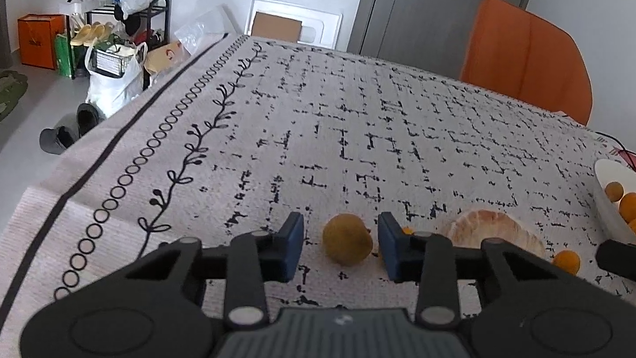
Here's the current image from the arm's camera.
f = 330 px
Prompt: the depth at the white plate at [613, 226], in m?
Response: 0.221

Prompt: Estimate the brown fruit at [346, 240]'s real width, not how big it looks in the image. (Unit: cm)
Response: 2.5

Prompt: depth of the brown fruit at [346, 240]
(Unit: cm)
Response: 16.4

